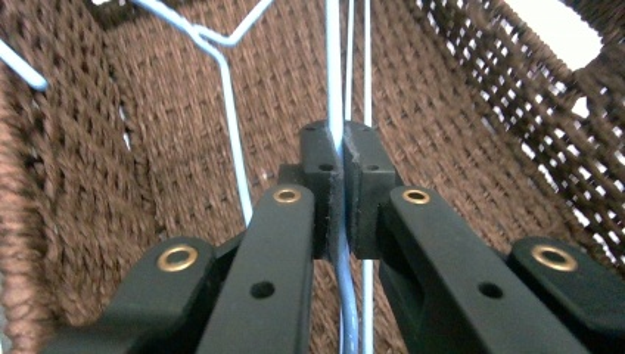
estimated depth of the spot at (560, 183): 20.9cm
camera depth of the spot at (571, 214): 21.1cm
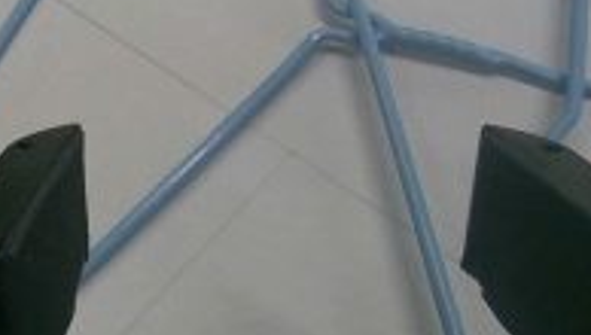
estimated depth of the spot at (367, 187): 18.3cm
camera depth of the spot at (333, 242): 17.5cm
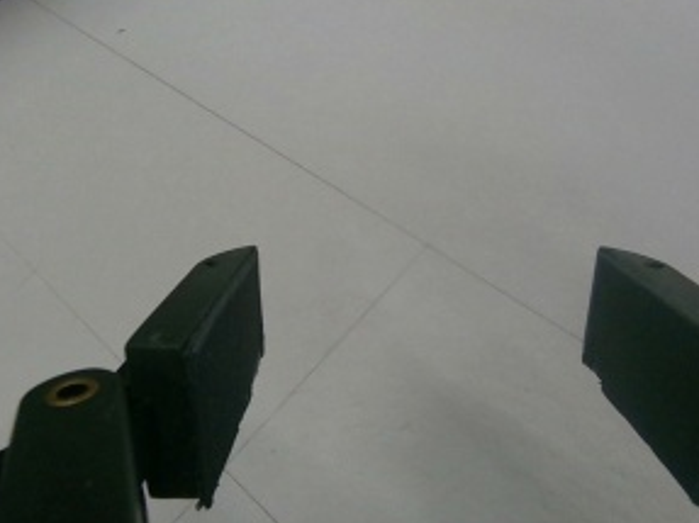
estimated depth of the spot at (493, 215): 17.9cm
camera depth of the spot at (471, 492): 13.5cm
